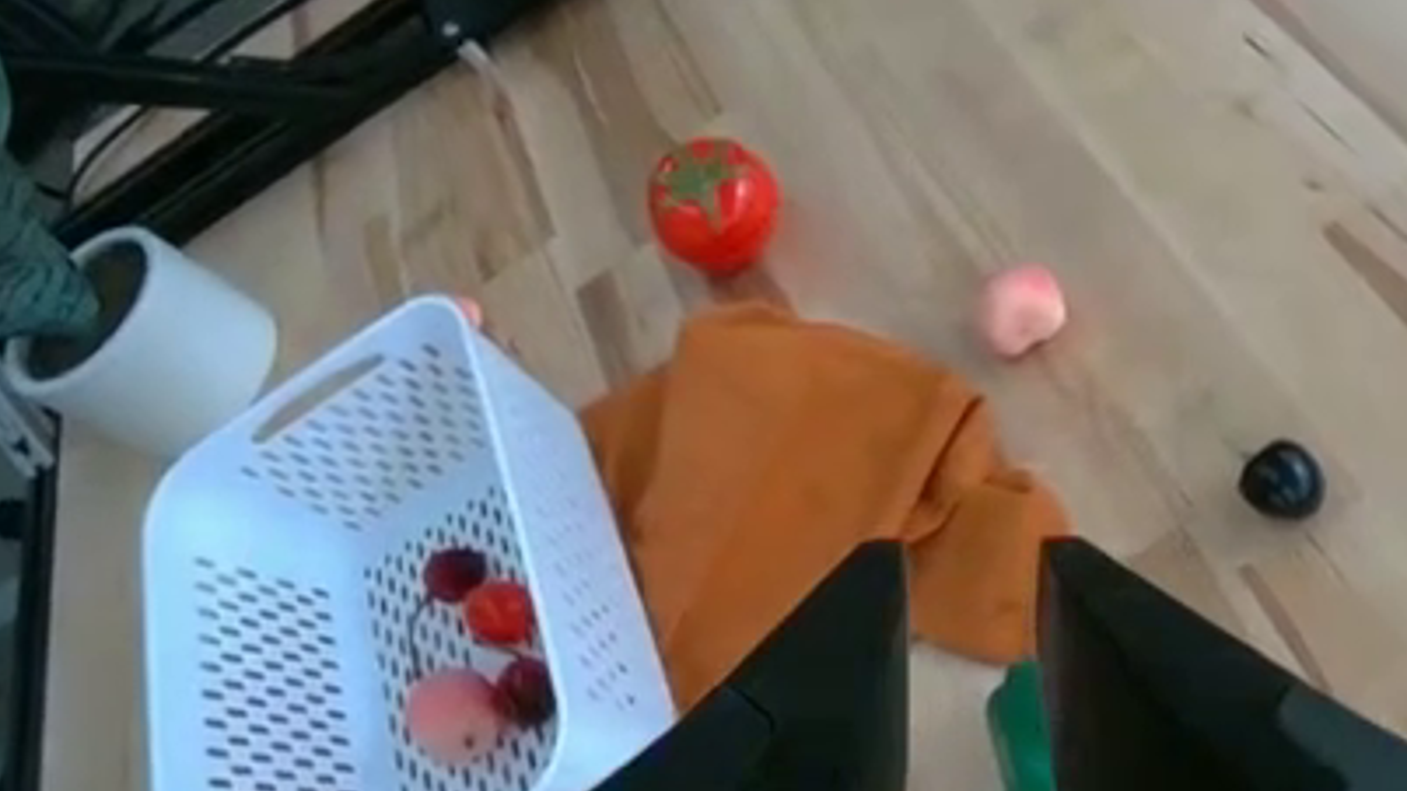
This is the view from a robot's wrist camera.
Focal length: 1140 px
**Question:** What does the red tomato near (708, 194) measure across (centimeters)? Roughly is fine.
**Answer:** approx. 5 centimeters

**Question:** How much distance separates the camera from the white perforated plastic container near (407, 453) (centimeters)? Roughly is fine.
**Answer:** approx. 46 centimeters

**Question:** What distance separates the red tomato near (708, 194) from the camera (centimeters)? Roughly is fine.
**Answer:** approx. 46 centimeters

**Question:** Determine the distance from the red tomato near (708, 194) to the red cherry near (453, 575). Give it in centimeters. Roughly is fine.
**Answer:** approx. 18 centimeters

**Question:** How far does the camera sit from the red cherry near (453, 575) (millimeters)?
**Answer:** approx. 434 millimeters

